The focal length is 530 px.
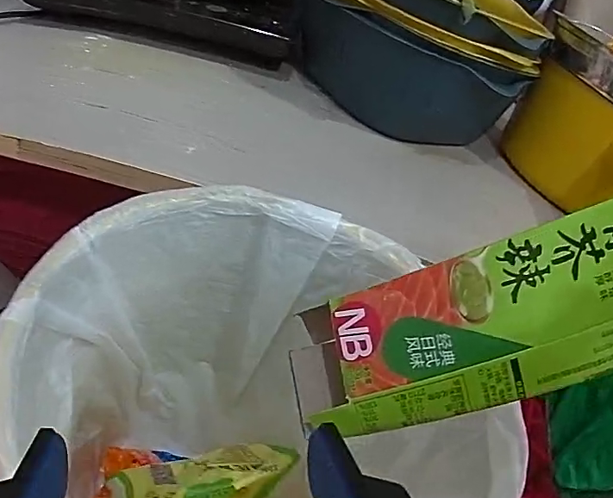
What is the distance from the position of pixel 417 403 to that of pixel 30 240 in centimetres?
43.2

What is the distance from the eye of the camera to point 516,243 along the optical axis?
6.79 inches

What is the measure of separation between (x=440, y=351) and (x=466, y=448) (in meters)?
0.114

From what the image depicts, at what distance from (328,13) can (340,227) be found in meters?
0.215

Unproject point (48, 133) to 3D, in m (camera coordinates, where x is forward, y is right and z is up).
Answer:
(0.303, -0.160, 0.077)

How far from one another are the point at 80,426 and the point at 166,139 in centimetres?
19.7

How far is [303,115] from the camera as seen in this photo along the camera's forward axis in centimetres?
42.7

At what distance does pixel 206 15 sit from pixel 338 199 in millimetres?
226

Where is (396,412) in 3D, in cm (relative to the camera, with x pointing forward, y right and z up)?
(17.7, 3.3, -5.5)

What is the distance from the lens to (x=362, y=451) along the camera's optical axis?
0.337m

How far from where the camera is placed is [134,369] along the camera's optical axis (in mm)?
346

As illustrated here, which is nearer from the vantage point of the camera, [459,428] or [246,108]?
[459,428]

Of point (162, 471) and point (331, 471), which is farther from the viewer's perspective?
point (162, 471)

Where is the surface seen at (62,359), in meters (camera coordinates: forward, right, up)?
(0.249, -0.125, -0.057)

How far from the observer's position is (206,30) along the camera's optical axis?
44.8cm

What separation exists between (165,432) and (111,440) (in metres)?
0.047

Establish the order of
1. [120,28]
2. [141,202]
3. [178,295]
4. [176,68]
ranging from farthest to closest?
[120,28]
[176,68]
[178,295]
[141,202]

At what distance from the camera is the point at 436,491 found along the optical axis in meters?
0.265

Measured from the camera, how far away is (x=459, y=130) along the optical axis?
458 millimetres

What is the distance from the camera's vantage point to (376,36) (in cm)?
38.9

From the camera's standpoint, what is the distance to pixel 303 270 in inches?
12.77

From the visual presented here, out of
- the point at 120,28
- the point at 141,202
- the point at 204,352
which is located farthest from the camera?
the point at 120,28

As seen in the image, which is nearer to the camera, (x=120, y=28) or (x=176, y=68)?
(x=176, y=68)
